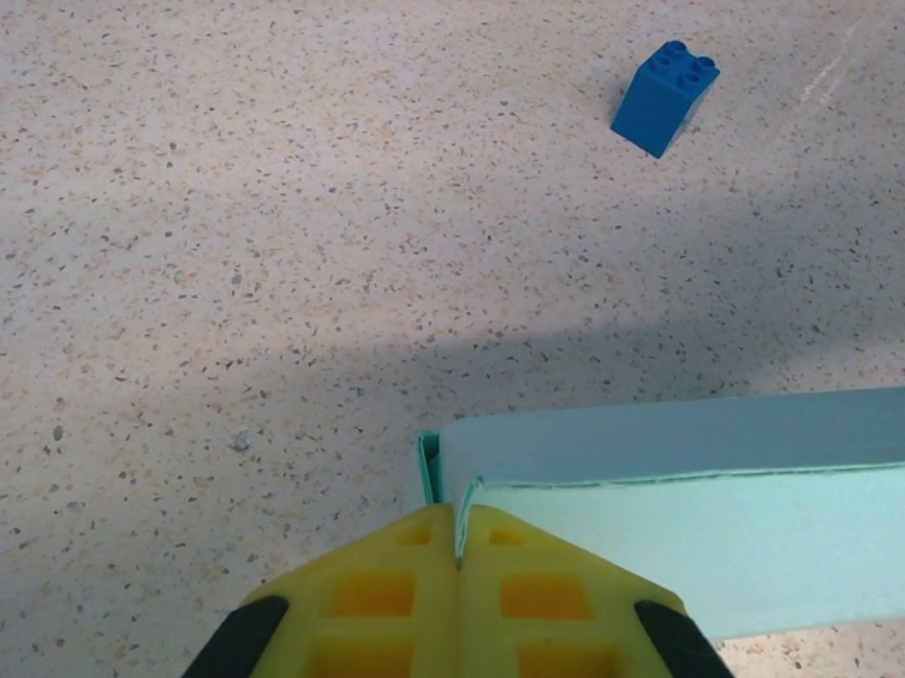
### How far back from the lens is the blue toy brick? (Unit: mm) Number only.
266

### Looking at the picture, what's the actual width of the blue toy brick? (Unit: mm) Number only.
34

